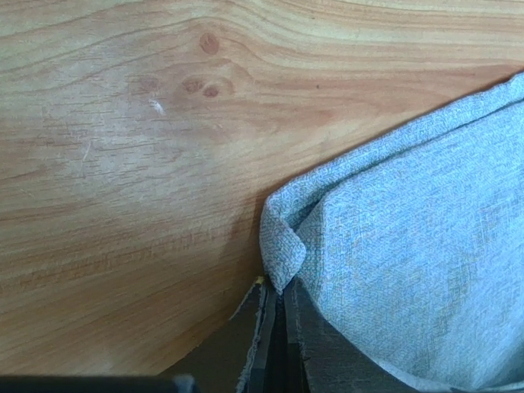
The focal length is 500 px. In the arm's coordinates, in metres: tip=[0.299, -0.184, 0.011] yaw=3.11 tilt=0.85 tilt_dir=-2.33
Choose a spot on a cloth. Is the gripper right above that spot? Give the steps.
Cloth: pixel (414, 231)
Spot straight below the gripper: (266, 284)
Gap right in the image ~ 0.066 m
Gap up in the image ~ 0.006 m
Image right, in the arm's axes = (cos(yaw), sin(yaw)) = (cos(3.11), sin(3.11)) = (-1.000, 0.032)
Image up, in the arm's axes = (-sin(yaw), cos(yaw)) = (-0.032, -1.000)
Move = gap right * image right + gap up * image up = 0.066 * (-1.000, 0.032) + 0.006 * (-0.032, -1.000) = (-0.066, -0.004) m
Goal = tip + move = (0.299, -0.184) + (-0.066, -0.004) = (0.233, -0.188) m
Distance to move = sqrt((-0.066)**2 + (-0.004)**2) = 0.066 m
Lined up (within 0.02 m)? 0.066 >= 0.02, so no
